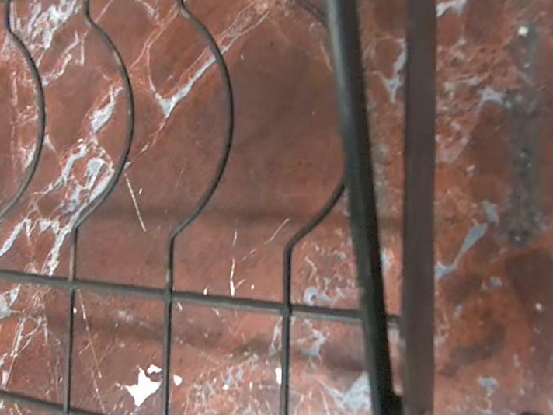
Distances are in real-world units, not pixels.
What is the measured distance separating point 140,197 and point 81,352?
5.9 cm

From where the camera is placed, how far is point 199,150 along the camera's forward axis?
17.5 centimetres

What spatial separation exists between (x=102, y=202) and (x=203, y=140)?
4.7 centimetres

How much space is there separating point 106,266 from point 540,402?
13.9 cm

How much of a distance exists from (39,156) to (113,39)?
0.053 metres

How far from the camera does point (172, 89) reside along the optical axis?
0.178 metres

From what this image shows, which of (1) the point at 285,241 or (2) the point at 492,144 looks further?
(1) the point at 285,241

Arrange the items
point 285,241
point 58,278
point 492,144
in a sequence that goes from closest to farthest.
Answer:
point 492,144, point 285,241, point 58,278

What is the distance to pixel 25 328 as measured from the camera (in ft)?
0.672

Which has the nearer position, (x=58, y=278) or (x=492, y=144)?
(x=492, y=144)

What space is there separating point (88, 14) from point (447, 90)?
13.2 cm

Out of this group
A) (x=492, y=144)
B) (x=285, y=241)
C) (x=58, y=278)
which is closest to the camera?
(x=492, y=144)

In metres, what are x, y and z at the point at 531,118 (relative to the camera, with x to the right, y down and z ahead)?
(0.067, -0.023, 0.140)

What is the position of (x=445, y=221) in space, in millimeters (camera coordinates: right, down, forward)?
(46, 3, 149)

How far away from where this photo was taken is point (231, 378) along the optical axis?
0.174 meters

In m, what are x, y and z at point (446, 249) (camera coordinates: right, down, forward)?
(0.046, 0.010, 0.150)

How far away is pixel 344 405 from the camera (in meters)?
0.162

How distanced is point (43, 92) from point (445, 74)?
149mm

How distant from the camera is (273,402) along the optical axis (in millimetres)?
169

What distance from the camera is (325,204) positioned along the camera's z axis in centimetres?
16.1

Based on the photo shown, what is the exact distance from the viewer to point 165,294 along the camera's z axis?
0.593 feet

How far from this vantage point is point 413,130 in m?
0.148
